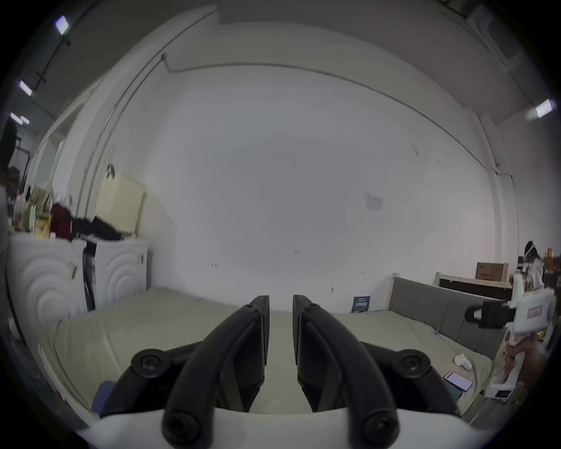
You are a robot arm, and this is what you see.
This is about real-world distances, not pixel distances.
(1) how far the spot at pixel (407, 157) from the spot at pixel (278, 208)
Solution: 1.66 m
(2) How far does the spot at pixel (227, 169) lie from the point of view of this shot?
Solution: 1.34 m
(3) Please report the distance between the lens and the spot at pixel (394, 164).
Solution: 1.46 m
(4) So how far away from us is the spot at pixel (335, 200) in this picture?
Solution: 1.37 m
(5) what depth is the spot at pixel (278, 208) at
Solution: 1.33 m
